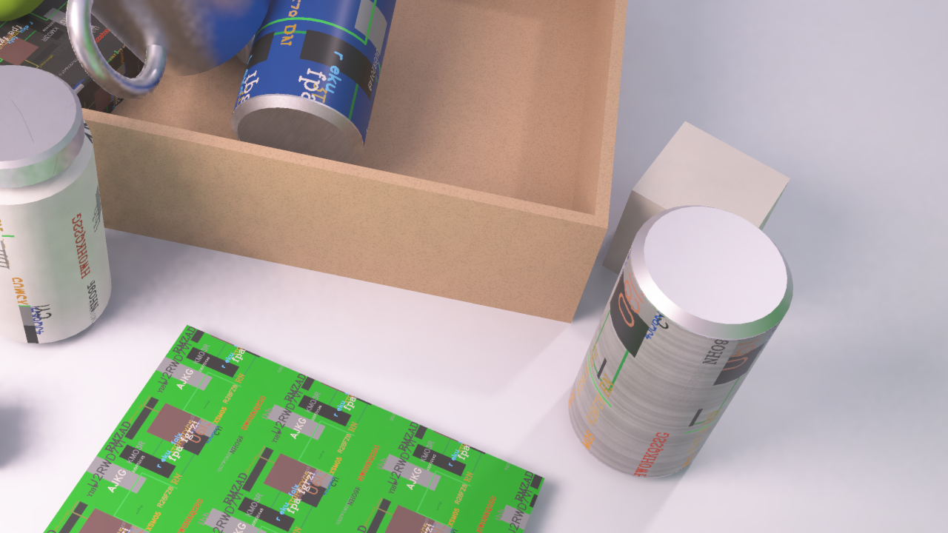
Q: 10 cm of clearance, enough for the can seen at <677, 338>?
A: Yes
